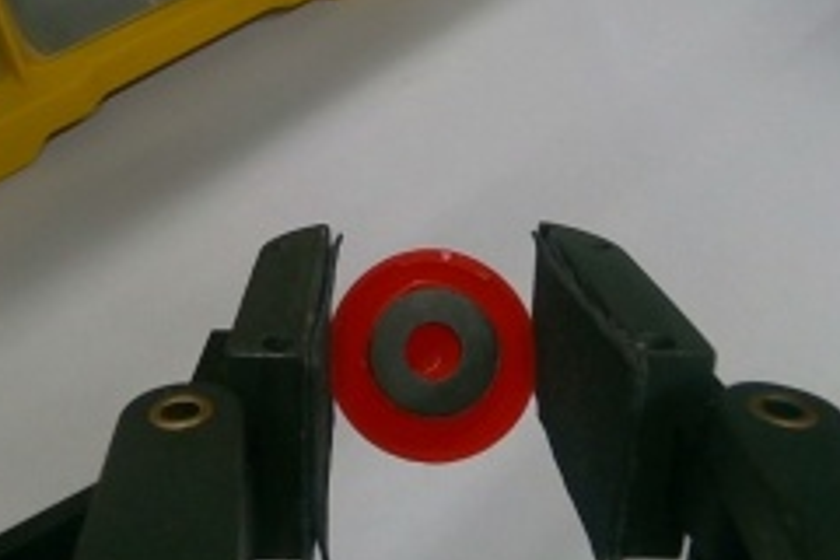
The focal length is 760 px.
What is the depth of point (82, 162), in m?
0.262
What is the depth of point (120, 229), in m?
0.247
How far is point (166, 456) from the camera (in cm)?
6.4
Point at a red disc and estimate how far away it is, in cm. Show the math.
Position in the image: (432, 439)
Edges: (434, 250), (434, 460)
Size in pixels = 460 − 250 = 210 px
Physical size ≈ 2.5 cm
Depth = focal length × physical size / size in pixels = 760 × 2.5 / 210 = 9.0 cm
